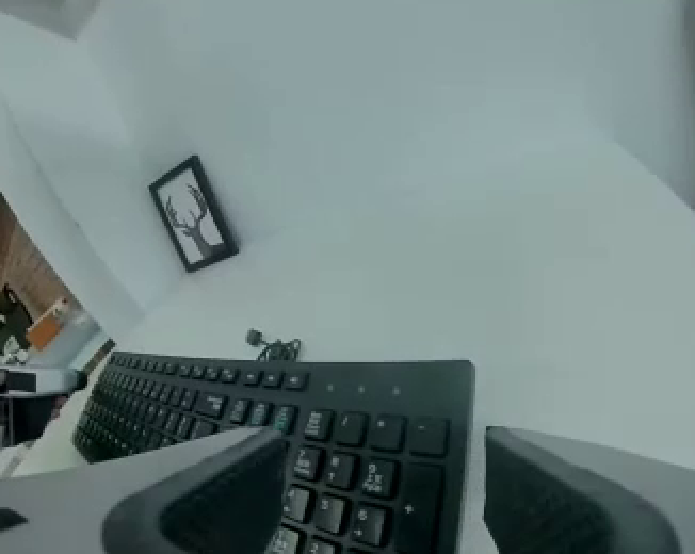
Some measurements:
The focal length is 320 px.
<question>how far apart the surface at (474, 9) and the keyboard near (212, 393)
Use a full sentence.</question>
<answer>The actual distance between the surface at (474, 9) and the keyboard near (212, 393) is close to 438 mm.</answer>
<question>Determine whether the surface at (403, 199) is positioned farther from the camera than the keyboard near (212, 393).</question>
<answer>Yes.</answer>
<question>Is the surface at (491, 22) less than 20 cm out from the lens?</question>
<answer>No.</answer>
